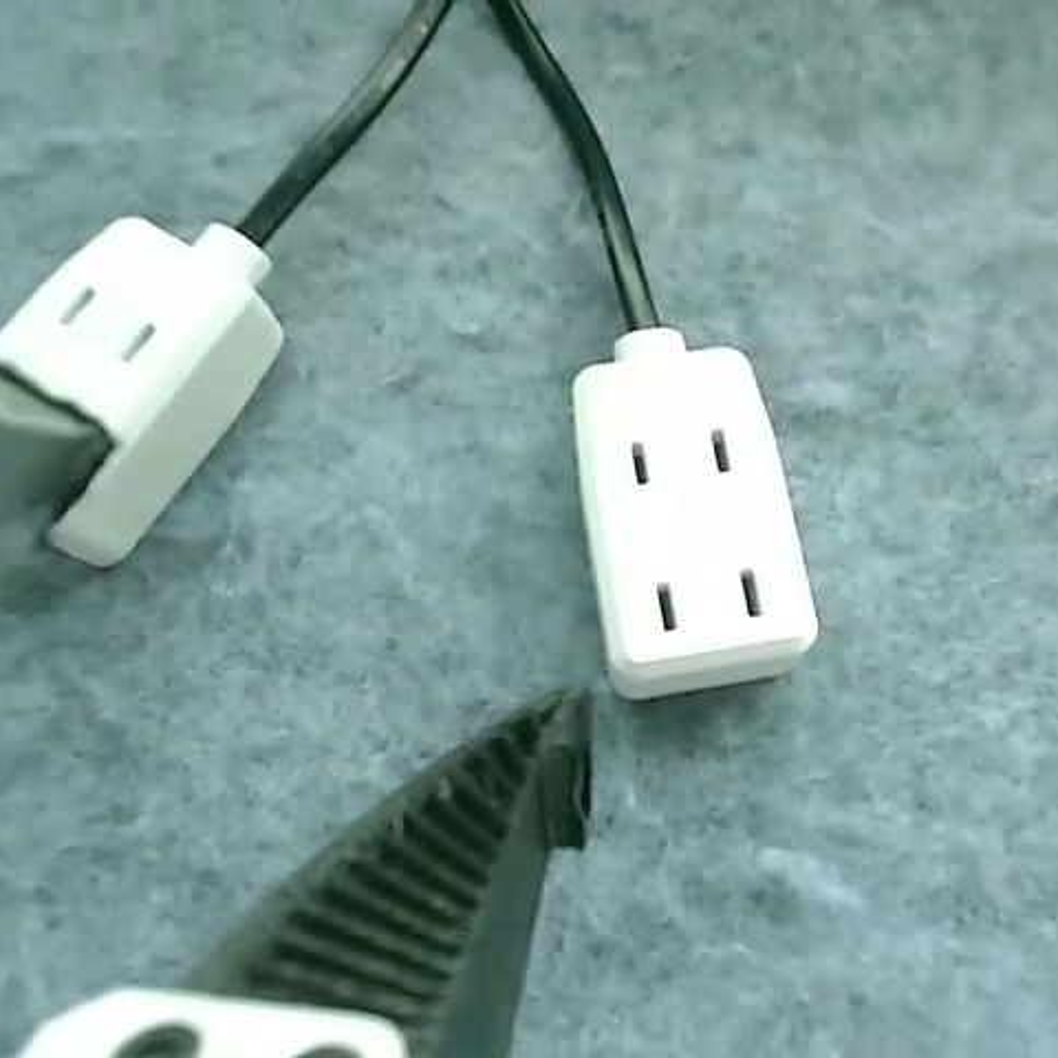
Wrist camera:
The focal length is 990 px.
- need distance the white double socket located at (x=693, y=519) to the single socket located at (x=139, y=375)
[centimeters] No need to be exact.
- approx 8 centimeters
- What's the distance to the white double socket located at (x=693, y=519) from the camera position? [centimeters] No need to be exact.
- The depth is 14 centimeters.
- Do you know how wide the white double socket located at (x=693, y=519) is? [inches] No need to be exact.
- Somewhere near 1 inch.
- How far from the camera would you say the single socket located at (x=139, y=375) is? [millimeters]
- Looks like 148 millimeters.
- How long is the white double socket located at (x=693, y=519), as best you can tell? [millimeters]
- My estimate is 57 millimeters.
